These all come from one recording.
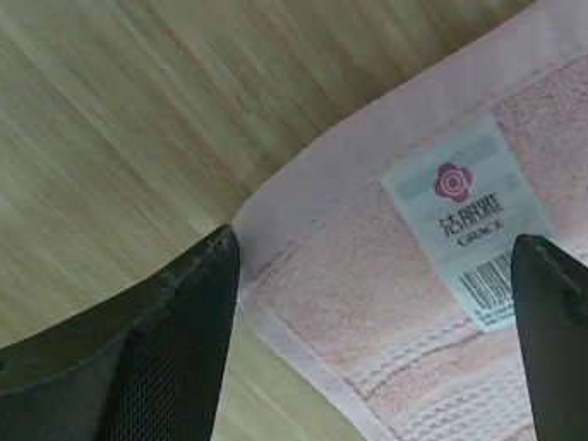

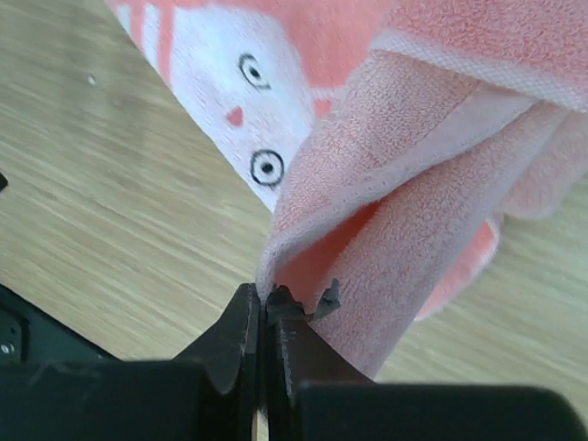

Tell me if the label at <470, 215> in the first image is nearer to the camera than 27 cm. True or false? true
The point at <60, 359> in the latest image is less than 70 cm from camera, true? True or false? true
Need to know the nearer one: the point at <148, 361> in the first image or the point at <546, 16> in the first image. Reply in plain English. When the point at <148, 361> in the first image and the point at <546, 16> in the first image are compared by distance to the camera, the closer is the point at <148, 361> in the first image.
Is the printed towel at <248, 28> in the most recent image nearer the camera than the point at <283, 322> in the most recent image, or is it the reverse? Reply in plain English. Between the printed towel at <248, 28> in the most recent image and the point at <283, 322> in the most recent image, the one closer to the camera is the point at <283, 322> in the most recent image.
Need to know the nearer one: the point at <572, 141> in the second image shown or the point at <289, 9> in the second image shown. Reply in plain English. Between the point at <289, 9> in the second image shown and the point at <572, 141> in the second image shown, the nearer to the camera turns out to be the point at <572, 141> in the second image shown.
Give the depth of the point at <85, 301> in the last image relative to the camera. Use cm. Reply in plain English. The distance from the camera to the point at <85, 301> in the last image is 36.3 cm.
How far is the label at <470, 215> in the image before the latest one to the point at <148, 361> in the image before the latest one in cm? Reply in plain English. The label at <470, 215> in the image before the latest one and the point at <148, 361> in the image before the latest one sit about 9.2 cm from each other.
